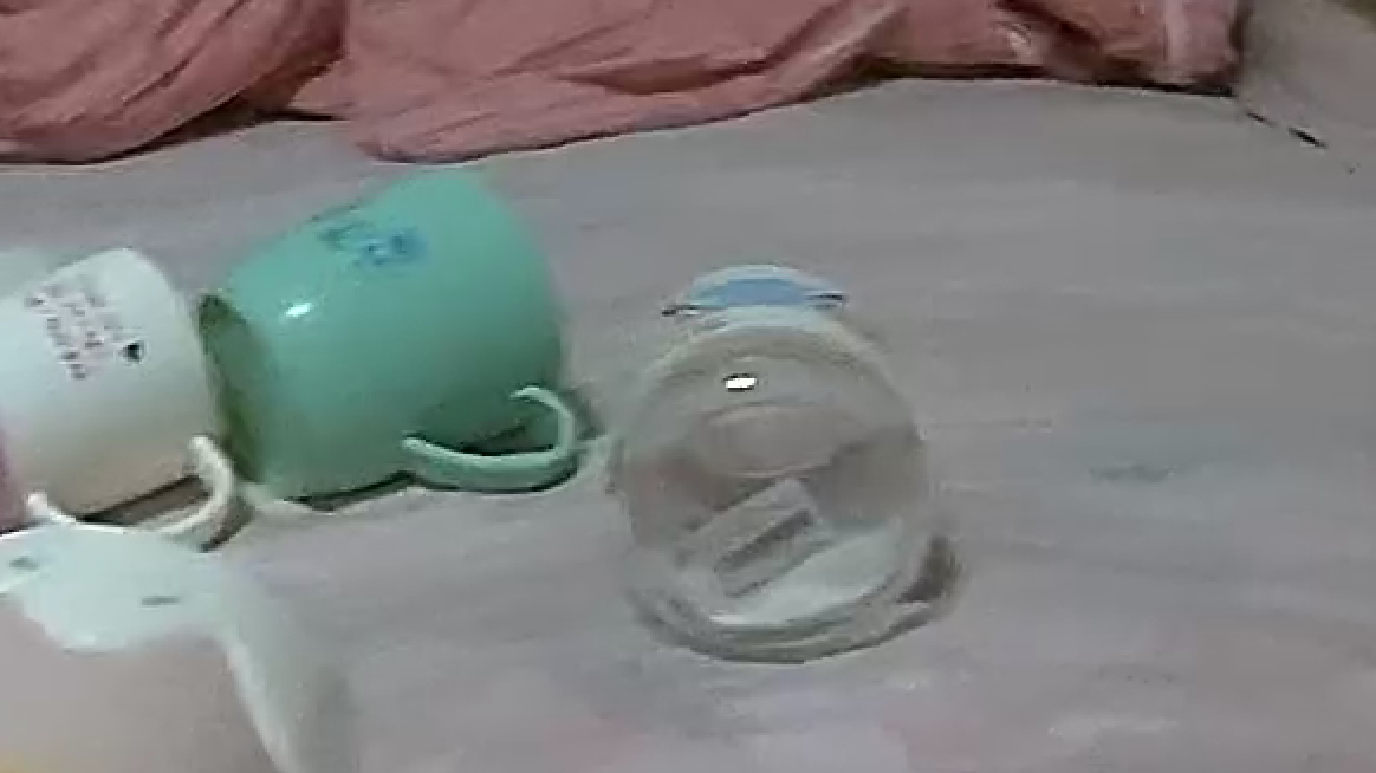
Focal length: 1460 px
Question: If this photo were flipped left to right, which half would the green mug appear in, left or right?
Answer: right

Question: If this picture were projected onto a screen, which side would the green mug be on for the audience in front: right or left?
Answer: left

